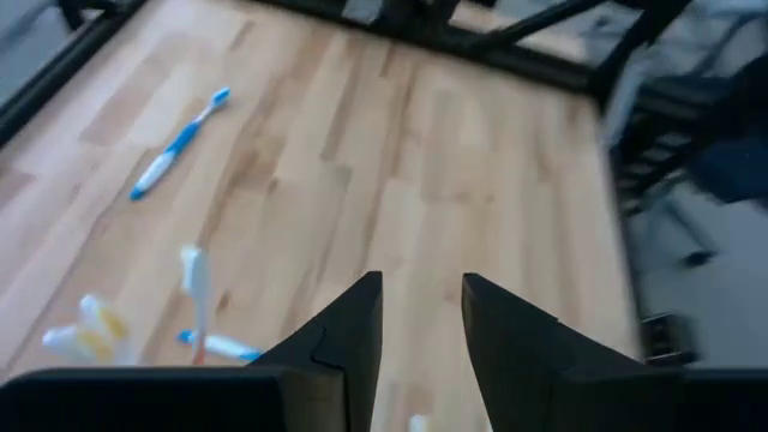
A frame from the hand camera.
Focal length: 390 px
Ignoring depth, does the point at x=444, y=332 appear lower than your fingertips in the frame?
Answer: Yes
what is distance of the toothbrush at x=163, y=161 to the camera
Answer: Approx. 42.7 centimetres
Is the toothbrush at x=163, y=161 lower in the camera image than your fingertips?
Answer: No
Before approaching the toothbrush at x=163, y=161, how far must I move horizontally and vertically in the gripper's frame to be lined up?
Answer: Left: 25.9 centimetres; down: 3.0 centimetres
